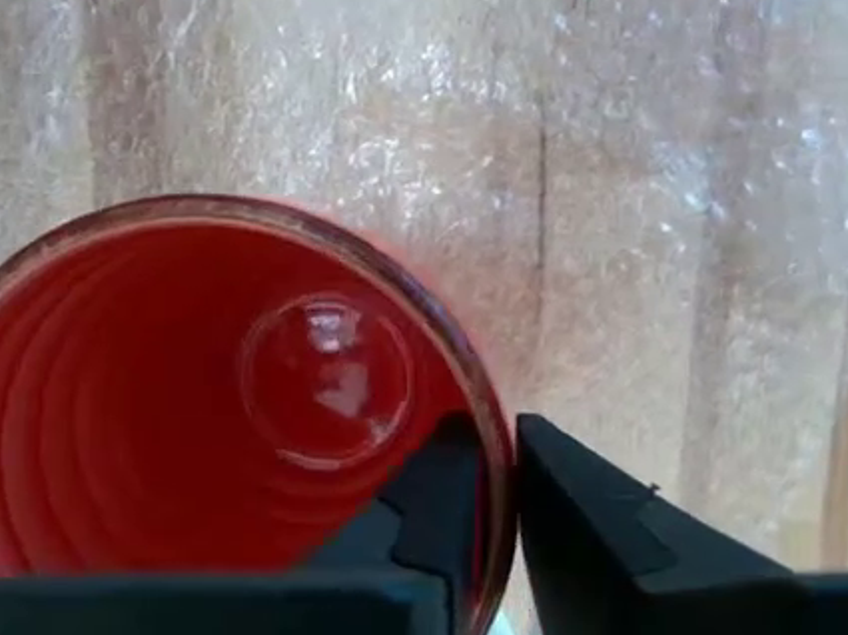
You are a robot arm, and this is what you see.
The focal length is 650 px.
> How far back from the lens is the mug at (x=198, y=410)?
It's roughly 6.0 in from the lens.
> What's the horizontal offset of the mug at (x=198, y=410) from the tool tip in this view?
Maybe 2.6 in left.
